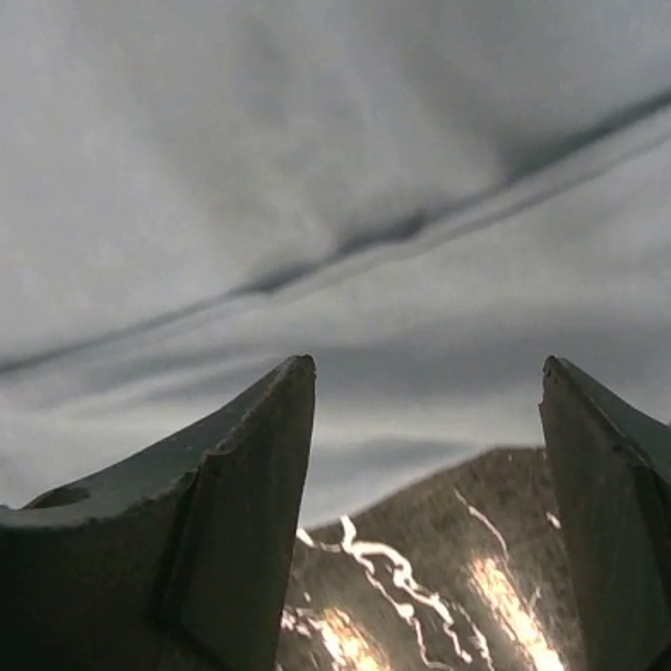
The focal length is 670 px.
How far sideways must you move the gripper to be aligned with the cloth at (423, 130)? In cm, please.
That's 0.1 cm left.
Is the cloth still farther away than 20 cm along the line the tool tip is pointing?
no
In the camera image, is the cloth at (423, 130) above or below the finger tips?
The cloth at (423, 130) appears above the finger tips in the camera image.
